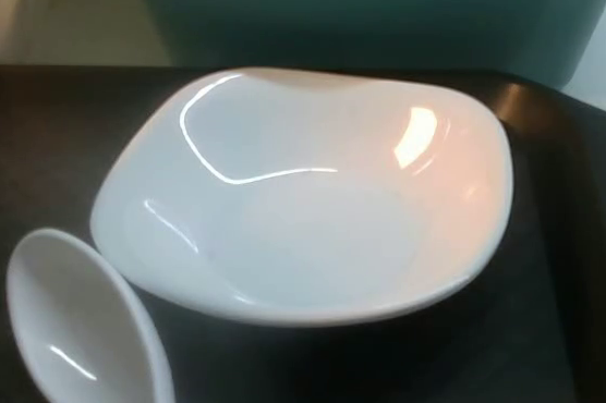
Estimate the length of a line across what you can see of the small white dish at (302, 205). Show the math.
Physical span ≈ 12.3 cm
Opposite edges: (106, 180), (507, 220)
Span in the image = √((507 − 106)² + (220 − 180)²) = 403 px
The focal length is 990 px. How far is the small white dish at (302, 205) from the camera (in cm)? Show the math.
Distance = focal length × physical span / span in the image = 990 × 12.3 / 403 = 30.2 cm
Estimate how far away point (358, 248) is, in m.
0.31
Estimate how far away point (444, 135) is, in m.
0.34
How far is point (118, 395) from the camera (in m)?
0.26
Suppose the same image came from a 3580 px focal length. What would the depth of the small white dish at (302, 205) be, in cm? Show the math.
Distance = focal length × physical span / span in the image = 3580 × 12.3 / 403 = 109.3 cm
